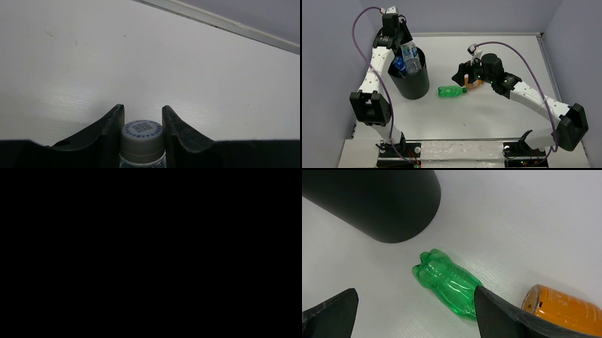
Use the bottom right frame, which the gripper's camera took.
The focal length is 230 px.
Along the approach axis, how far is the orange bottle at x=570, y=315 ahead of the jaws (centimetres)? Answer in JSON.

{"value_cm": 3.2}

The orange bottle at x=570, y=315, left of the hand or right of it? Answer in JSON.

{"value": "right"}

